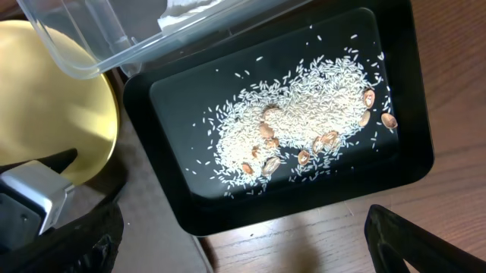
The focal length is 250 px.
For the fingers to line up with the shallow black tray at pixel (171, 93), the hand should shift 0.079 m to the left.
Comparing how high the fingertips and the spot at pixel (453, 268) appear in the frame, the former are higher.
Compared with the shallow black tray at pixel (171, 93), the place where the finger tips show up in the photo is lower.
